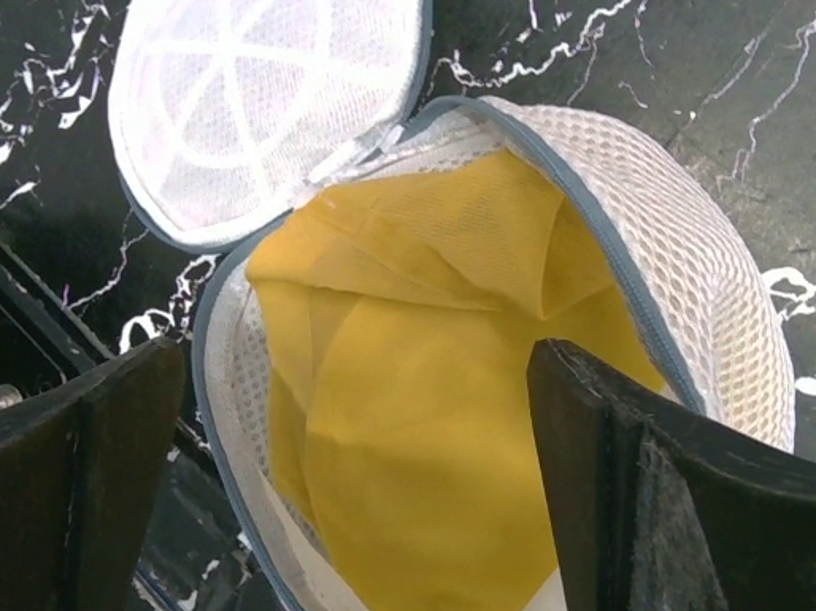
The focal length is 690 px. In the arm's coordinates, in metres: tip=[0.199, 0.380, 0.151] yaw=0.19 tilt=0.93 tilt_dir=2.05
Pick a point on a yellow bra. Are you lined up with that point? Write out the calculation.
Yellow bra: at (432, 364)
Going straight down, the gripper lands at: (407, 338)
Error right in the image ≈ 0.007 m
Error up in the image ≈ -0.006 m
Image right, in the arm's axes = (cos(yaw), sin(yaw)) = (cos(0.19), sin(0.19)) = (0.982, 0.189)
Image up, in the arm's axes = (-sin(yaw), cos(yaw)) = (-0.189, 0.982)
Move = error right × image right + error up × image up = 0.007 × (0.982, 0.189) + (-0.006) × (-0.189, 0.982) = (0.008, -0.005) m
Goal = tip + move = (0.199, 0.380) + (0.008, -0.005) = (0.207, 0.375) m
Distance to move = √(0.008² + (-0.005)²) = 0.009 m
Lined up (within 0.02 m)? 0.009 < 0.02, so yes
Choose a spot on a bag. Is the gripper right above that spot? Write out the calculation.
Bag: at (704, 283)
Going straight down, the gripper lands at: (407, 338)
Error right in the image ≈ 0.071 m
Error up in the image ≈ 0.015 m
Image right, in the arm's axes = (cos(yaw), sin(yaw)) = (cos(0.19), sin(0.19)) = (0.982, 0.189)
Image up, in the arm's axes = (-sin(yaw), cos(yaw)) = (-0.189, 0.982)
Move = error right × image right + error up × image up = 0.071 × (0.982, 0.189) + 0.015 × (-0.189, 0.982) = (0.067, 0.028) m
Goal = tip + move = (0.199, 0.380) + (0.067, 0.028) = (0.266, 0.408) m
Distance to move = √(0.067² + 0.028²) = 0.073 m
Lined up (within 0.02 m)? 0.073 ≥ 0.02, so no
